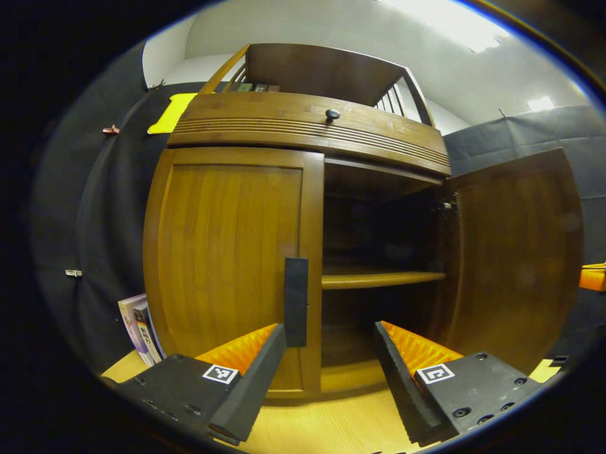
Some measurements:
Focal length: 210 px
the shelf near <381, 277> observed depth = 14 in.
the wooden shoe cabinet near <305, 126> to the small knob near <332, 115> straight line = 2 in.
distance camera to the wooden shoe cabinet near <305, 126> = 12 in.
